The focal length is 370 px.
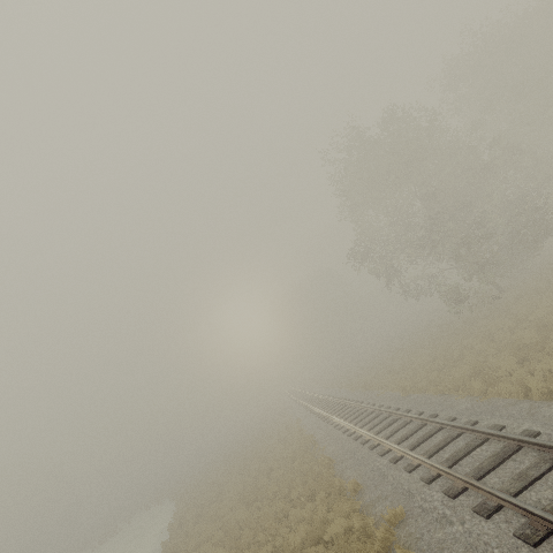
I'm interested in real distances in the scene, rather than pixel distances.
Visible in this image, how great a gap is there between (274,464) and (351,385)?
1159cm

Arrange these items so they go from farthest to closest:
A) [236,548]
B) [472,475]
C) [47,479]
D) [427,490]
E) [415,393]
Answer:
[47,479]
[415,393]
[236,548]
[427,490]
[472,475]

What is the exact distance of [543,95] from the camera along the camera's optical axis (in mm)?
31287

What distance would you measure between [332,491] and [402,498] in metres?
3.91

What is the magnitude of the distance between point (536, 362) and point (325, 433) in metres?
11.9

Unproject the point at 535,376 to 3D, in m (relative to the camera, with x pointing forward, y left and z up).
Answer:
(12.77, -8.29, -3.27)

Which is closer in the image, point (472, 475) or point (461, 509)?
point (461, 509)

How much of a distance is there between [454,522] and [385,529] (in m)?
1.78

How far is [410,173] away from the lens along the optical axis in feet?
89.2

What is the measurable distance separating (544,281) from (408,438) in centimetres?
1819

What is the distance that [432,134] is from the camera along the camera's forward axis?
28.4 meters

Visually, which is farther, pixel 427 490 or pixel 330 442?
pixel 330 442

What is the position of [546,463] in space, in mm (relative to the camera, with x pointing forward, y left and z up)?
(7558, -5135, -3624)

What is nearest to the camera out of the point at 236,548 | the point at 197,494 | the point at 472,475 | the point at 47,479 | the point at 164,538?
the point at 472,475

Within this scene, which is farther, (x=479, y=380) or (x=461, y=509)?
(x=479, y=380)

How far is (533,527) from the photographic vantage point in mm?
6230

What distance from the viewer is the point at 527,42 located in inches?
1189
